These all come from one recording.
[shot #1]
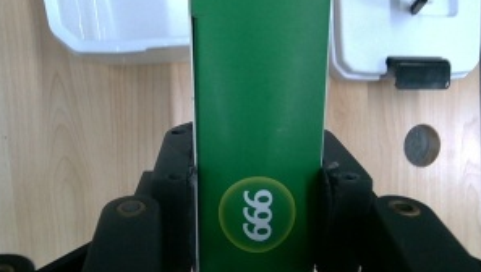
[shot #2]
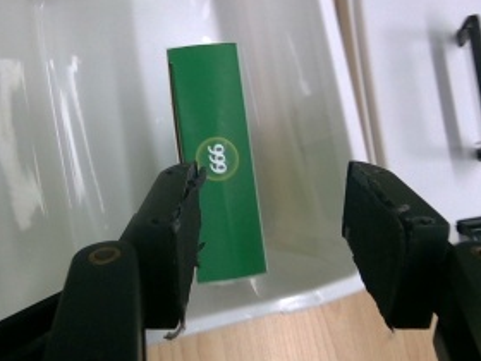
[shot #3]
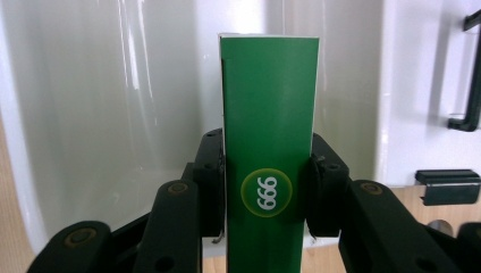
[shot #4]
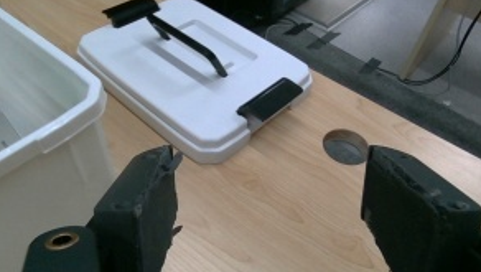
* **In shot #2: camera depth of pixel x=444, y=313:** 2.8 inches
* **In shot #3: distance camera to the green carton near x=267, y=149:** 3.2 inches
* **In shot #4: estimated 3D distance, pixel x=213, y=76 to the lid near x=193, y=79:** 0.9 inches
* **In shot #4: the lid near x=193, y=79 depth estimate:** 15.1 inches
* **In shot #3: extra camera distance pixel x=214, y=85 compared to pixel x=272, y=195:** 5.9 inches
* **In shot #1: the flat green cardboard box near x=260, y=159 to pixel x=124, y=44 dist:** 5.7 inches
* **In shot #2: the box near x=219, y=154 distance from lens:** 5.6 inches
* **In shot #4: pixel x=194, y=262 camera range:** 10.9 inches
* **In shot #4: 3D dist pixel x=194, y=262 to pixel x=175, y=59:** 8.9 inches
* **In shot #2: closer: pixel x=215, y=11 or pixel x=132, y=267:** pixel x=132, y=267
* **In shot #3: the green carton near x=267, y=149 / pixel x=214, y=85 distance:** 6.5 inches
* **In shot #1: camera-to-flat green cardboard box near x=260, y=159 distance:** 3.1 inches
